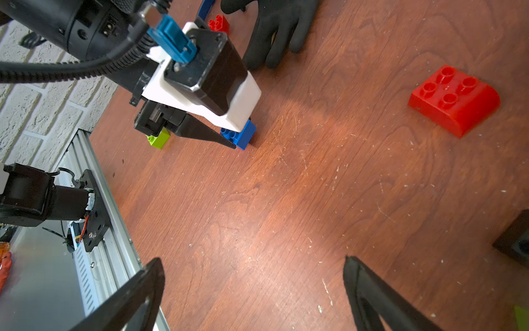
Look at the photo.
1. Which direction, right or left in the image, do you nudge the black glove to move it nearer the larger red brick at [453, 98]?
right
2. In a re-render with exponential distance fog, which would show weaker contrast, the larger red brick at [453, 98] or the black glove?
the black glove
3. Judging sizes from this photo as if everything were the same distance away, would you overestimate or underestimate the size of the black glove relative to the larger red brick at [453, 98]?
underestimate
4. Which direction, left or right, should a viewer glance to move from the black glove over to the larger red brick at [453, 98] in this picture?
right
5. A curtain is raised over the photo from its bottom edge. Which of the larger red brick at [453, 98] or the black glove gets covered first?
the larger red brick
